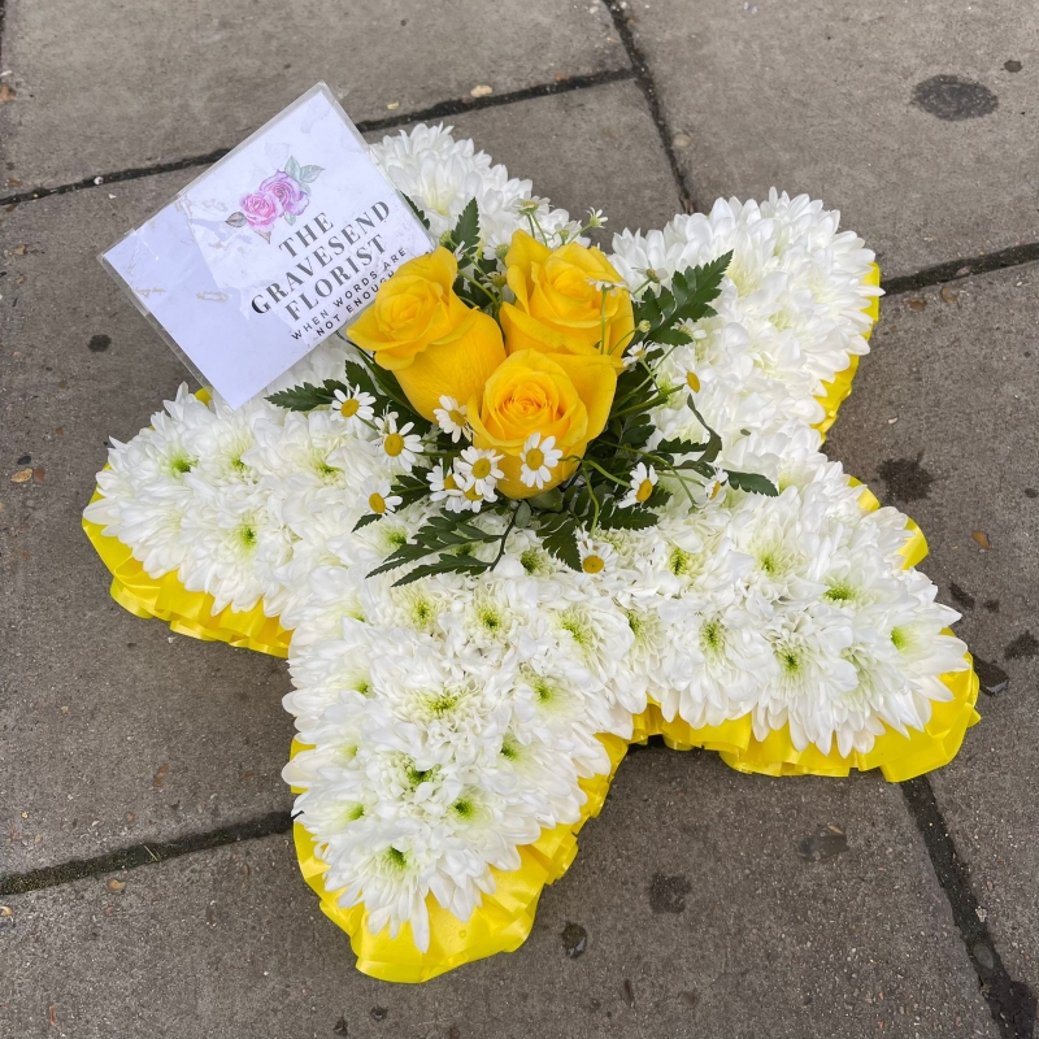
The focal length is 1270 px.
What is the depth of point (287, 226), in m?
0.474
